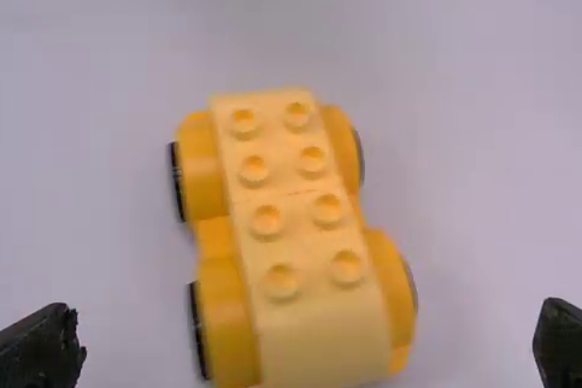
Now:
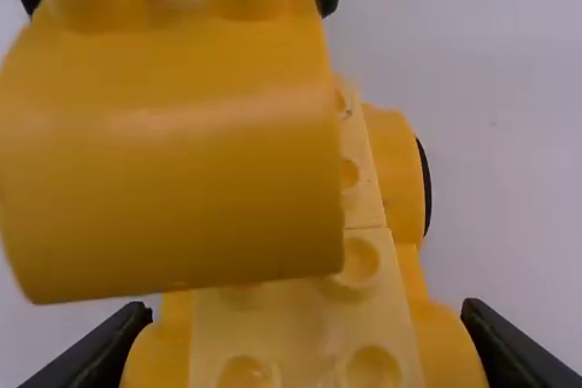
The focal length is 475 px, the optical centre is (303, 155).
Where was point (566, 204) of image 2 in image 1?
[465, 166]
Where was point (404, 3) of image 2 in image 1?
[335, 10]
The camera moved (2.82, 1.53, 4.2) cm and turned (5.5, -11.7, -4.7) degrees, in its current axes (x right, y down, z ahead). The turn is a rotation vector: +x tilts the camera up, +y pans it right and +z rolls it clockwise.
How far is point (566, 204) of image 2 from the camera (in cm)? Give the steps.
In image 1: (465, 166)
Lens distortion: small
With the camera's turn undone = (465, 166) rotated by (-5.5, 11.7, 4.7) degrees = (581, 234)
Parallax in y = 234 - 204 = 30 px
Pixels from centre = 234 - 155 = 79 px
Depth = (focal length × move down - pixels from centre × move ahead) / parallax = (475 × 1.53 - 79 × 4.2) / 30 = (726.75 - 331.8) / 30 = 394.95 / 30 = 13.2 cm
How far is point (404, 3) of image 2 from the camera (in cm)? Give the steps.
In image 1: (335, 10)
Lens distortion: small
With the camera's turn undone = (335, 10) rotated by (-5.5, 11.7, 4.7) degrees = (443, 61)
Parallax in y = 61 - 3 = 58 px
Pixels from centre = 61 - 155 = -94 px
Depth = (focal length × move down - pixels from centre × move ahead) / parallax = (475 × 1.53 - (-94) × 4.2) / 58 = (726.75 - (-394.8)) / 58 = 1121.55 / 58 = 19.3 cm
